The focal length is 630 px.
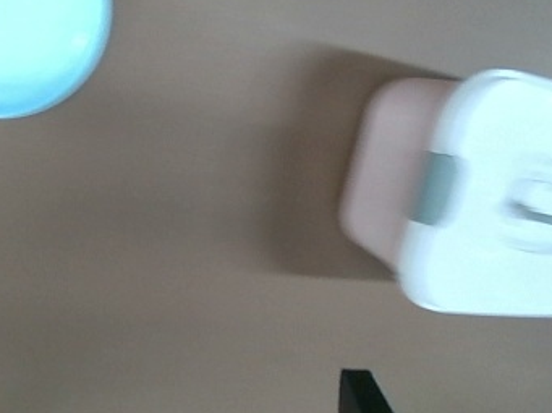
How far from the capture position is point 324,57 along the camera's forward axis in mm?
667

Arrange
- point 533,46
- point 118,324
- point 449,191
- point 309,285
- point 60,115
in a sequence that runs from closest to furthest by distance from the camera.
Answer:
point 60,115 → point 449,191 → point 118,324 → point 309,285 → point 533,46

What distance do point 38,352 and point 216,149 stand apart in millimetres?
268

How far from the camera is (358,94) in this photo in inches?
27.76

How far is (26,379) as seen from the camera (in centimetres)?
60.6

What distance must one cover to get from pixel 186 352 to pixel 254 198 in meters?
0.185

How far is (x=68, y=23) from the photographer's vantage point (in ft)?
1.694

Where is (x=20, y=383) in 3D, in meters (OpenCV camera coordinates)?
(-0.252, 0.175, 0.602)

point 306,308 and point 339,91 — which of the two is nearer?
point 339,91

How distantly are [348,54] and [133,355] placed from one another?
1.294ft

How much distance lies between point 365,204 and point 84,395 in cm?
35.5

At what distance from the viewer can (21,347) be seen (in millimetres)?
592

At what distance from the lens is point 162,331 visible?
0.668 m

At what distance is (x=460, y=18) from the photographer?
744mm

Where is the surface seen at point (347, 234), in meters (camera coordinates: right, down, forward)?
(0.081, 0.031, 0.756)

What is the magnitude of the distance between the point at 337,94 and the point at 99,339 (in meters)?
0.361

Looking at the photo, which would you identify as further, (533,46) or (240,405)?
(533,46)

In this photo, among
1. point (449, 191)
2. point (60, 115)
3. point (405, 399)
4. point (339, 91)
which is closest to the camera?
point (60, 115)

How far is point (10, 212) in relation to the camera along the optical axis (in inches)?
21.57

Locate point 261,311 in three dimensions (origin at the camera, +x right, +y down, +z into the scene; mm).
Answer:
(-19, 119, 728)

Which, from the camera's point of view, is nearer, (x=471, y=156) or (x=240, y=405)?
(x=471, y=156)

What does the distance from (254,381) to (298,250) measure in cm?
16.6

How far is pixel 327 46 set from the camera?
66.5 cm
